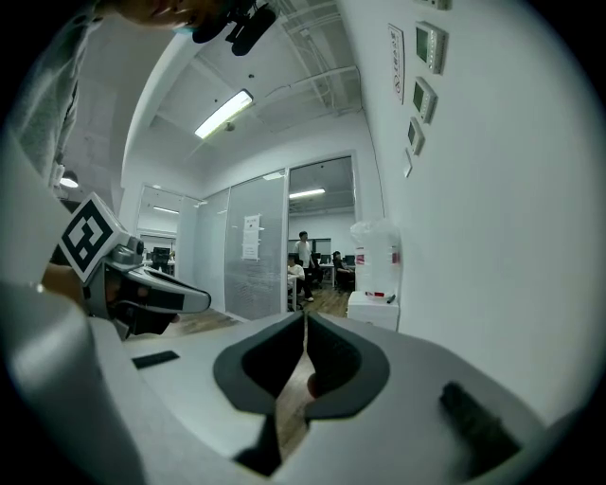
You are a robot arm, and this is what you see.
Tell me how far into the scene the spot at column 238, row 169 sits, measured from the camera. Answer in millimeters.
2419
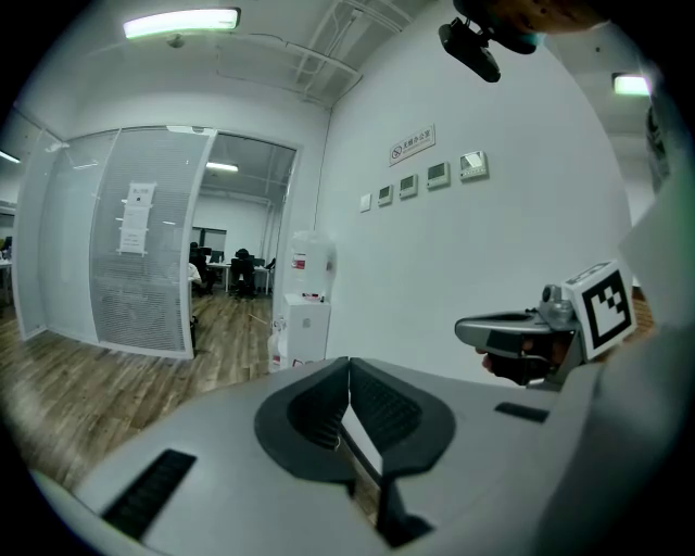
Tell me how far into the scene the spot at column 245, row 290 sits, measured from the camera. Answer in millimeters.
3786
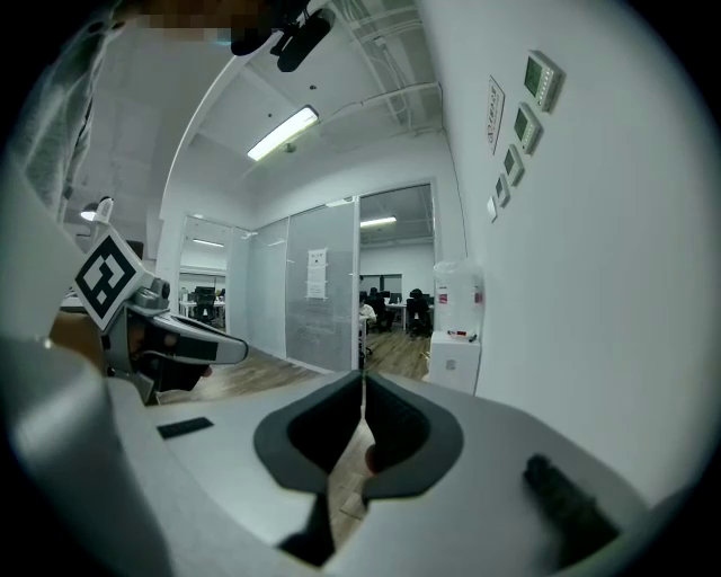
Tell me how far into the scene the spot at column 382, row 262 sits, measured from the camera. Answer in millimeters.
4903
